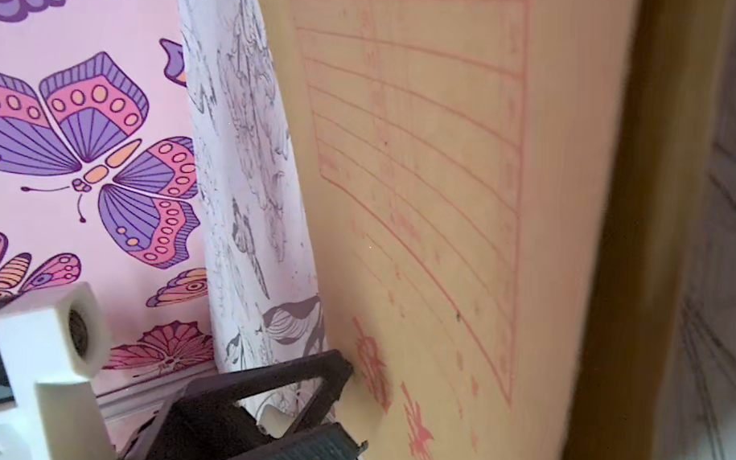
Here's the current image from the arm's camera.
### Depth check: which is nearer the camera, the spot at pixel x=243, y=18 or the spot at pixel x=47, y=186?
The spot at pixel x=243, y=18, by the look of it.

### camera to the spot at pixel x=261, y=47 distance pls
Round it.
It's 0.30 m away.

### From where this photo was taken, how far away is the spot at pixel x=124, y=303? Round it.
Estimated at 0.81 m.

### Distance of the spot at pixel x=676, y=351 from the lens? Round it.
About 0.09 m.

